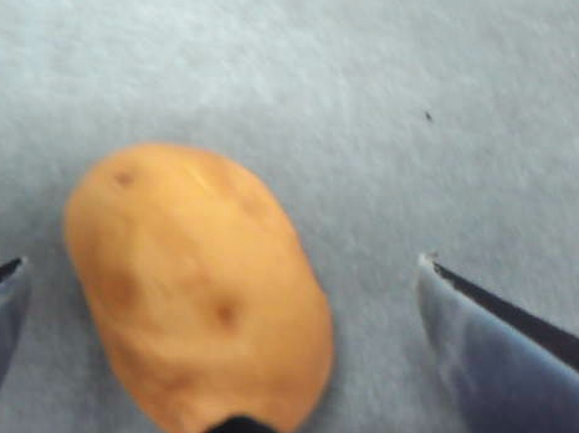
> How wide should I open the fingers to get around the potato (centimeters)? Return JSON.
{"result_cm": 5.7}
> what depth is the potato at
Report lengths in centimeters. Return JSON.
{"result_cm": 13.0}
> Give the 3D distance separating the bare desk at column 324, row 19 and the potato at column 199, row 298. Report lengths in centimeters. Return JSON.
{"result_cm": 15.3}
